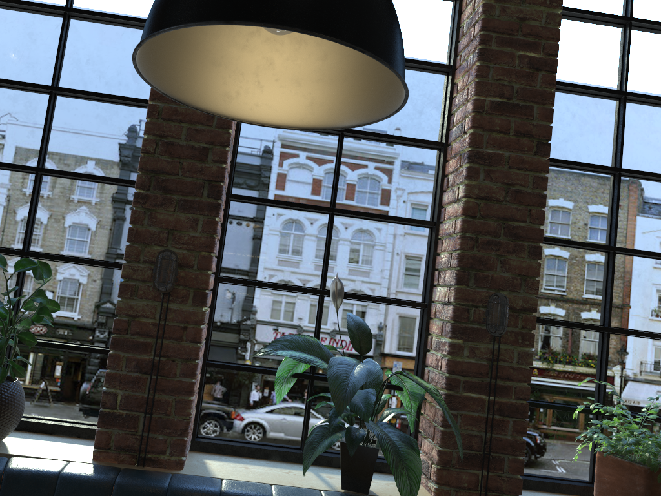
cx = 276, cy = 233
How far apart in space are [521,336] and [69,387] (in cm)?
174

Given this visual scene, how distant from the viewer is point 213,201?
208cm

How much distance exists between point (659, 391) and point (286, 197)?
69.9 inches

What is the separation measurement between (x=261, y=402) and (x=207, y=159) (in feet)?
3.26

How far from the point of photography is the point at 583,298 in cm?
242

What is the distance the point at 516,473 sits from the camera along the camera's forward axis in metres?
2.04

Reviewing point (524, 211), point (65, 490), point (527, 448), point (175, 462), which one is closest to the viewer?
point (65, 490)

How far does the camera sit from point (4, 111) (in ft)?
7.70

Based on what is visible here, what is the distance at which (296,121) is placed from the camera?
136 cm

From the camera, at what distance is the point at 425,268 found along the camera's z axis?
2390mm

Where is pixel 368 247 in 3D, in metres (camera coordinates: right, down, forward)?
(0.38, 0.06, 2.38)

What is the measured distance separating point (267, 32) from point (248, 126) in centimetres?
108

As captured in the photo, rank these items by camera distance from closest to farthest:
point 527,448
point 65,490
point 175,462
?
point 65,490 < point 175,462 < point 527,448

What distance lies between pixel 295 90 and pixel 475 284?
1.15m

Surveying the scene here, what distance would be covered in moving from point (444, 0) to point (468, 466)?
6.30 feet

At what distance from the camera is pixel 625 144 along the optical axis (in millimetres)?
2495

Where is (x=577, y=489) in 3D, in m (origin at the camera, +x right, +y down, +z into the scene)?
(1.22, 1.03, 2.30)

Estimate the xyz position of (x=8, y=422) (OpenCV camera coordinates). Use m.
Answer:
(-0.92, 0.65, 1.97)

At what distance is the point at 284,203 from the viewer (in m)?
2.34

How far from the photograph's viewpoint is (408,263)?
2.39 meters

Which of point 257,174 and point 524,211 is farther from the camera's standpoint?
point 257,174

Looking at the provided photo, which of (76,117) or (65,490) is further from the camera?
(76,117)

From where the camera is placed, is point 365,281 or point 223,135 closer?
point 223,135
